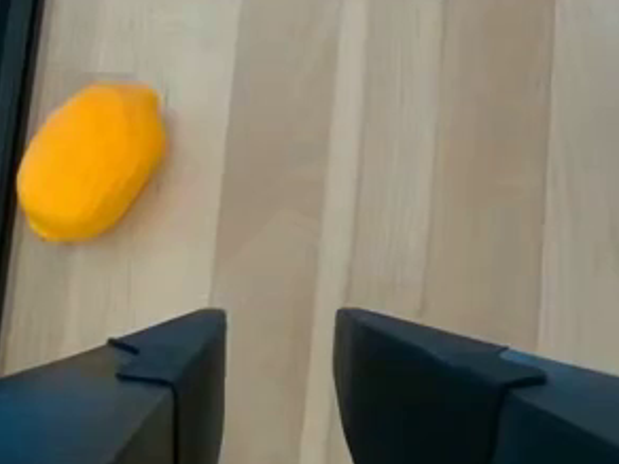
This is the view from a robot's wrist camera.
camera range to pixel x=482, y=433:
6.8 centimeters.
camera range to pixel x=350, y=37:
32.1 centimeters.
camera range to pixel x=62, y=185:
27.7 centimeters.
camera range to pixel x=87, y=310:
31.0 centimeters.
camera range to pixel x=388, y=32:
32.0 centimeters.
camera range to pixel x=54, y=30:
32.8 centimeters.
